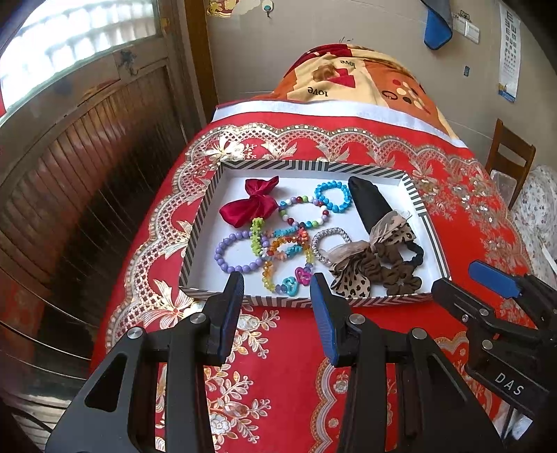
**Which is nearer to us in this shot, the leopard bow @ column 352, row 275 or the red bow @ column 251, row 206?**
The leopard bow sits closer.

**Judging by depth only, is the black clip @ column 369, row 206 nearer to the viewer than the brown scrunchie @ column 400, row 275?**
no

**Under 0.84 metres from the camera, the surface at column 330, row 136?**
yes

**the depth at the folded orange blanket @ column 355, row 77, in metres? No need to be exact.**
Its depth is about 0.46 metres.

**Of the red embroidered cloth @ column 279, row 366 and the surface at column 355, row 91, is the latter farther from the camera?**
yes

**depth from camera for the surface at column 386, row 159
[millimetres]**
It's roughly 392 millimetres from the lens.

